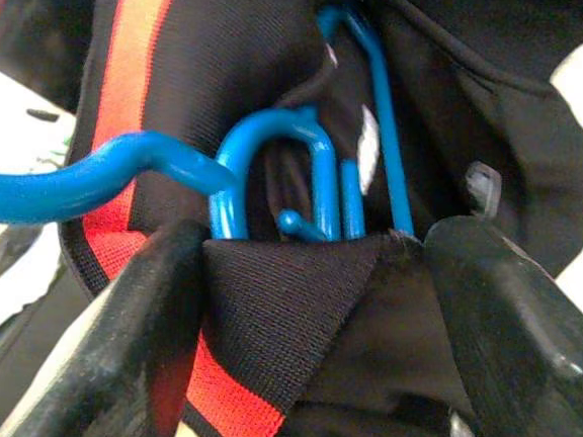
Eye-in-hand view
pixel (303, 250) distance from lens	9.1 centimetres
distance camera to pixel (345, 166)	13.4 centimetres
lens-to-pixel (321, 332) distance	8.5 centimetres
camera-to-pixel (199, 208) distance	10.0 centimetres
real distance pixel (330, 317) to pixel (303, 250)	1.6 centimetres
